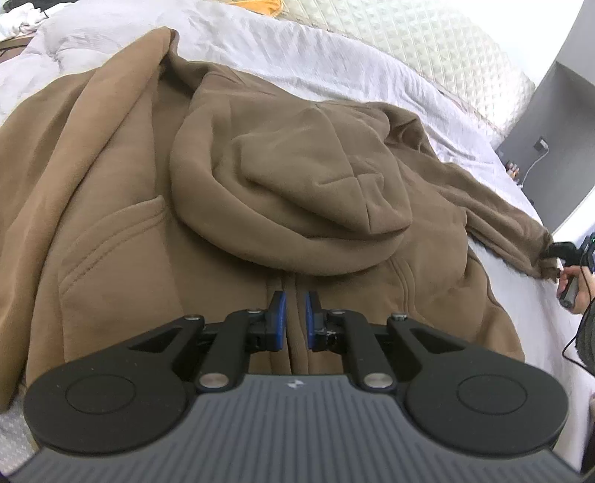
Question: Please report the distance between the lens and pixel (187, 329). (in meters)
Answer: 0.086 m

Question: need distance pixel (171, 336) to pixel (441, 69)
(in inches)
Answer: 51.8 in

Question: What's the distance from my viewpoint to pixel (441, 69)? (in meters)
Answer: 0.943 m

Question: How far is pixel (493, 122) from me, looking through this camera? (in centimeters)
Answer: 116.0 cm

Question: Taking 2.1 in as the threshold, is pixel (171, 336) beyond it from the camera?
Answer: yes

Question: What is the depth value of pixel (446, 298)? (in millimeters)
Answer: 274 mm

